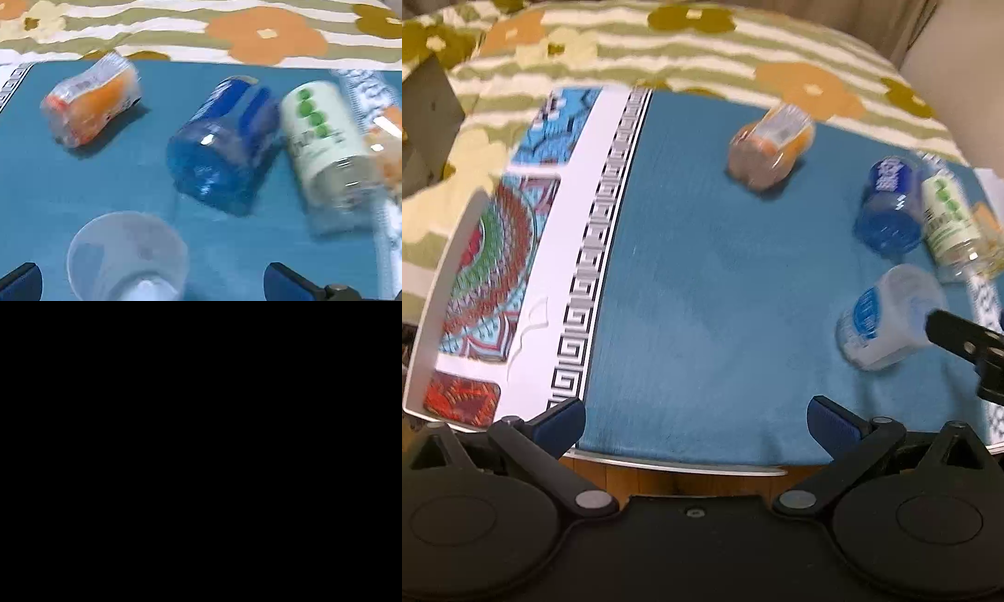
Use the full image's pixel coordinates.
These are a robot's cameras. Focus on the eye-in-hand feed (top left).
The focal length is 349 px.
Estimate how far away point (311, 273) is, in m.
0.22
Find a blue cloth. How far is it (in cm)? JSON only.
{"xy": [61, 195], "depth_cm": 29.7}
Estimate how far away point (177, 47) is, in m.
0.75
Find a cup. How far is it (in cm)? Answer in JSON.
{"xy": [128, 282], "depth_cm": 23.1}
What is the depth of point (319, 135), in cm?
22.7
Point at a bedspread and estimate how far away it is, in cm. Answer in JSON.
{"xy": [145, 4], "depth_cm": 90.0}
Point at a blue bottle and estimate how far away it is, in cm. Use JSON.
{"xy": [221, 146], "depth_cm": 22.8}
